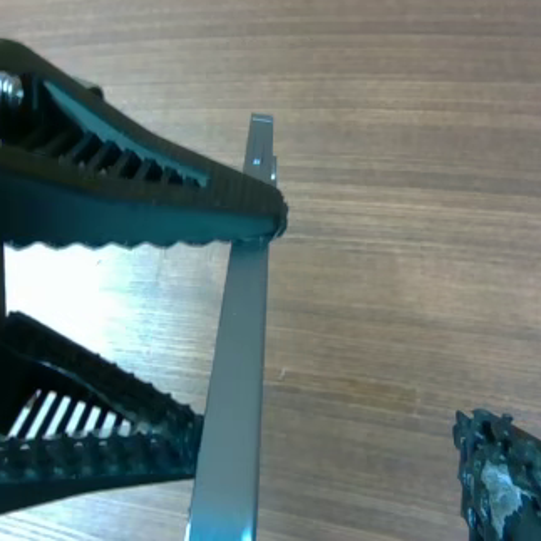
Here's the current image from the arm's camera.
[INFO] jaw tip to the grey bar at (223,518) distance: 0.028 meters
